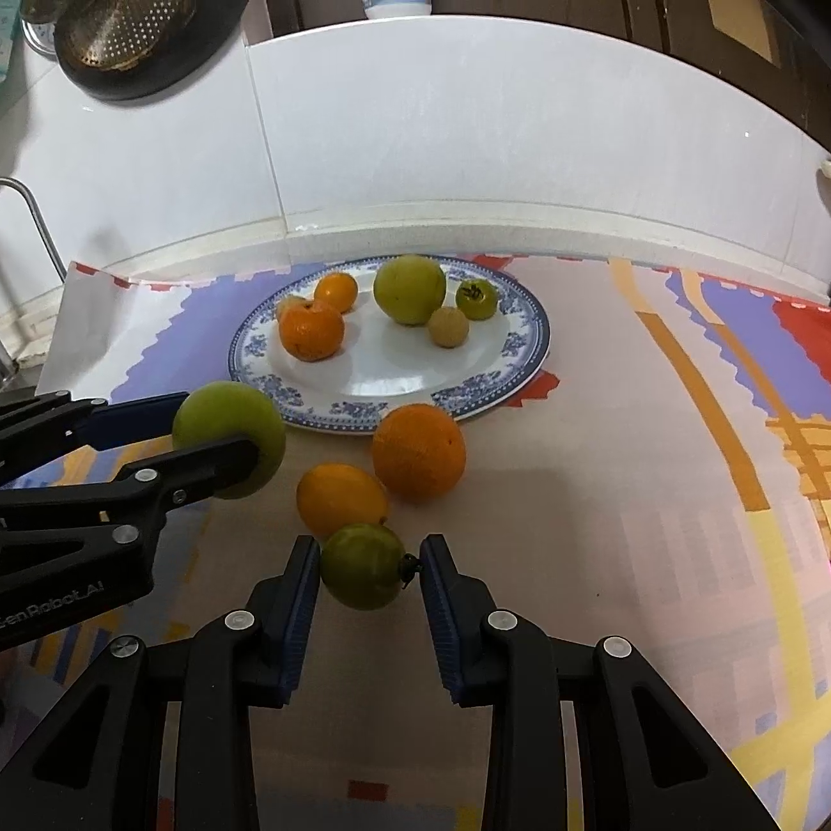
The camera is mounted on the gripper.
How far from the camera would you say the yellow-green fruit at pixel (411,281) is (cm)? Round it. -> roughly 24cm
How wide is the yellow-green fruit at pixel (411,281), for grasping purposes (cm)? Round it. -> roughly 5cm
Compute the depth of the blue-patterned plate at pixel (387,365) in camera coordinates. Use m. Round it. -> roughly 0.24m
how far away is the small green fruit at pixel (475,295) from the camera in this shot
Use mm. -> roughly 247mm
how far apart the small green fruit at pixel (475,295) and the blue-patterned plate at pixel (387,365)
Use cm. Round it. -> roughly 8cm
